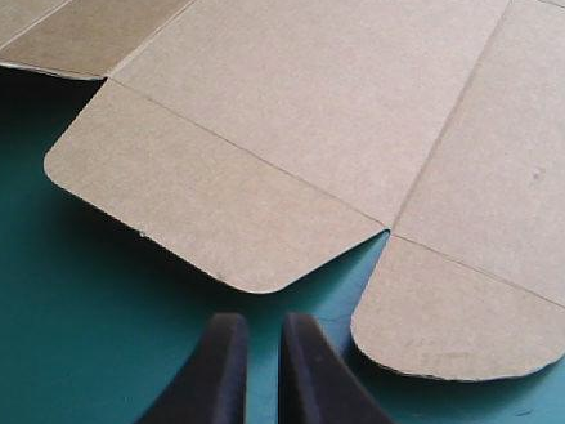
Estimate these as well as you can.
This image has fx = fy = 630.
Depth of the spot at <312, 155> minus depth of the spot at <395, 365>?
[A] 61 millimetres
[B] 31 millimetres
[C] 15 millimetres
A
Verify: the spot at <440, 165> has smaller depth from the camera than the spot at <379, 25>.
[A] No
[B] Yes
B
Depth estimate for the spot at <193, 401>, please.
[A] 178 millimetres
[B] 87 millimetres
B
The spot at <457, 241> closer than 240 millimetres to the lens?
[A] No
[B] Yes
A
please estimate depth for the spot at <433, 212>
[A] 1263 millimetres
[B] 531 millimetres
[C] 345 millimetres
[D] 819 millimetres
C
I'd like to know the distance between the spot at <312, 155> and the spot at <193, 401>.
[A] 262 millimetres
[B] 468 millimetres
A
